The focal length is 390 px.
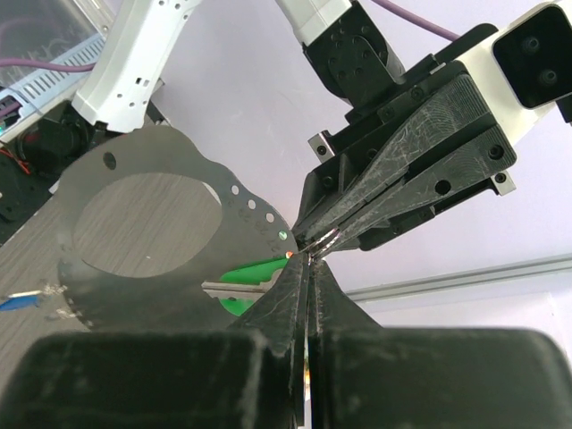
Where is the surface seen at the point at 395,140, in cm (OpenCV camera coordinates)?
(5.3, -3.5, 18.2)

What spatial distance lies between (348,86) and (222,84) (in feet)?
1.73

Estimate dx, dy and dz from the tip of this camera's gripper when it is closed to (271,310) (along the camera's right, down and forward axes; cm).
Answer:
(-1.2, 0.3, -5.8)

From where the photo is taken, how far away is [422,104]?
0.642ft

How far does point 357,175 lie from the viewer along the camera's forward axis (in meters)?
0.21

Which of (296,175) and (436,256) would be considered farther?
(436,256)

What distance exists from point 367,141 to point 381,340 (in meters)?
0.19

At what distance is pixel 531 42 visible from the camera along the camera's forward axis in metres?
0.18

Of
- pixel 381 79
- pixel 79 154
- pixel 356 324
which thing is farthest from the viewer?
pixel 79 154

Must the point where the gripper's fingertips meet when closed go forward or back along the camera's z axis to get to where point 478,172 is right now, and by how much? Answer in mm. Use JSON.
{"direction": "forward", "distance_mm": 36}

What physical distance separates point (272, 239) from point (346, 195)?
0.127 ft

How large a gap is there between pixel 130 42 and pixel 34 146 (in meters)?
0.19

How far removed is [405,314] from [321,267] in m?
0.94

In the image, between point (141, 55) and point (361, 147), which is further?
point (141, 55)

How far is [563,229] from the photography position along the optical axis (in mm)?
791

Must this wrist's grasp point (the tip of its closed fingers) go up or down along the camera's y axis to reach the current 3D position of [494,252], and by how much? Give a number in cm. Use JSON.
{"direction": "down", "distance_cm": 7.1}

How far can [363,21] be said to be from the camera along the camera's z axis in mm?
283

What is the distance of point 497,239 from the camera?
852 millimetres

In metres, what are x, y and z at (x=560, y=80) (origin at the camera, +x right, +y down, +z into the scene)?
(0.132, -0.064, 0.175)

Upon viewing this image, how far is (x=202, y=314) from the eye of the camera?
0.588ft

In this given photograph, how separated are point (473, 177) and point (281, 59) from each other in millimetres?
580

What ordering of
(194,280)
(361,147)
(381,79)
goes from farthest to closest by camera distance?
(381,79)
(361,147)
(194,280)

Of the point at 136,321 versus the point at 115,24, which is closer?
the point at 136,321

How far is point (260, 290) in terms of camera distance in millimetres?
163

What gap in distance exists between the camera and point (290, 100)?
74.9 centimetres

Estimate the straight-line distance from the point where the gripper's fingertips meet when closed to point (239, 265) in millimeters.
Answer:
34

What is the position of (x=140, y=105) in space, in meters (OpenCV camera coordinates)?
(-0.172, -0.129, 0.475)
